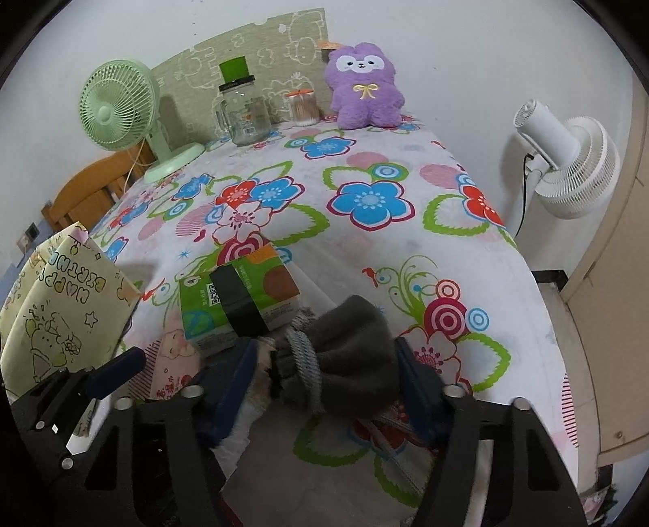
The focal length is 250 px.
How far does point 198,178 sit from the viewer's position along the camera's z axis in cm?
36.1

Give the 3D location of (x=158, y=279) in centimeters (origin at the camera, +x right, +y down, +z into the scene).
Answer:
(-16.0, 0.2, 20.7)

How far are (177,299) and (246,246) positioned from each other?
77 millimetres

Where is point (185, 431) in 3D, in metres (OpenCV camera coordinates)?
(-0.039, 0.044, 0.053)

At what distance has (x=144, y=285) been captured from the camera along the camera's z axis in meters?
0.207

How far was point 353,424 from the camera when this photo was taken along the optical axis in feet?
0.357

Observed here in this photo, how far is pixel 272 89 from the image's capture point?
1.484 ft

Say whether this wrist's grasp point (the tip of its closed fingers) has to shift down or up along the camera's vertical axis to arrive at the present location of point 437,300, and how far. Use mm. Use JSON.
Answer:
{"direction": "up", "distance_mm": 22}

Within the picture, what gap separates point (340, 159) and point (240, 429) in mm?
309

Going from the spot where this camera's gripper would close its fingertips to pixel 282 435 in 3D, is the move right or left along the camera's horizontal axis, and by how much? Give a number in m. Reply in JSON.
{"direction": "left", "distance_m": 0.021}

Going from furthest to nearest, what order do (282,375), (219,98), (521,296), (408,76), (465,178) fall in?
(219,98) > (408,76) > (465,178) > (521,296) > (282,375)

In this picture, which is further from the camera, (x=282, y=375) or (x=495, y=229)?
(x=495, y=229)

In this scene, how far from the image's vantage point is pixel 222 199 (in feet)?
0.932

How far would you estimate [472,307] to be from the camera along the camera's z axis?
0.452 feet

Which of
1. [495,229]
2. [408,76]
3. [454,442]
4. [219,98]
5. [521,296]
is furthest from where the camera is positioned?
[219,98]

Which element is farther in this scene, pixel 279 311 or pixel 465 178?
pixel 465 178

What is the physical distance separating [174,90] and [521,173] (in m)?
0.993

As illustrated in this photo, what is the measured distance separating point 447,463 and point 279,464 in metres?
0.090

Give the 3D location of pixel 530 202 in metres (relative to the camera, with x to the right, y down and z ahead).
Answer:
(0.503, -0.183, 0.427)

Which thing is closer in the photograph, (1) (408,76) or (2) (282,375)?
(2) (282,375)

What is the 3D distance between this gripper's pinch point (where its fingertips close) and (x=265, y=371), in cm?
3.4

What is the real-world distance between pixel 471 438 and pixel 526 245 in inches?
40.63

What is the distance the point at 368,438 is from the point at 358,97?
465 mm

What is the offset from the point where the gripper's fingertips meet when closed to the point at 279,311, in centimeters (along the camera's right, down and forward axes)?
(-2.6, -1.7, 1.1)

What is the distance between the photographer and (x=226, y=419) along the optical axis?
68 millimetres

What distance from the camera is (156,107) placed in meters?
0.320

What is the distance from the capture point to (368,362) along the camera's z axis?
0.323 feet
